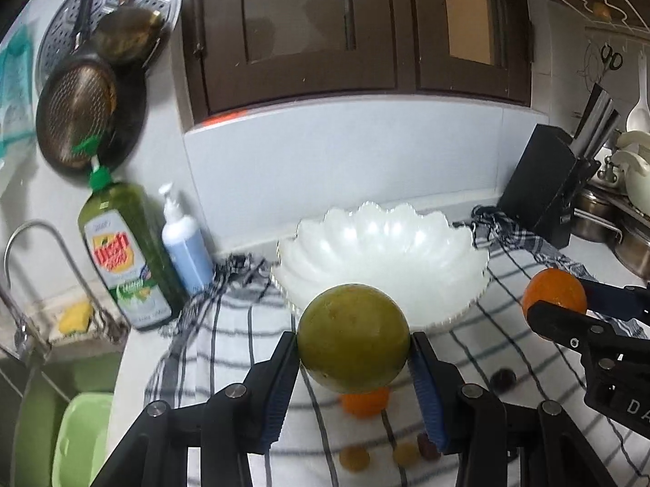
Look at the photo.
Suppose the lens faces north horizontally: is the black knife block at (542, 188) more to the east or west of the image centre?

East

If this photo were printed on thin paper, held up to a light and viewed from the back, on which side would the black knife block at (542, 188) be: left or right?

Left

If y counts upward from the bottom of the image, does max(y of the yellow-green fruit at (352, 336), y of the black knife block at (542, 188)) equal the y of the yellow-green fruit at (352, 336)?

No

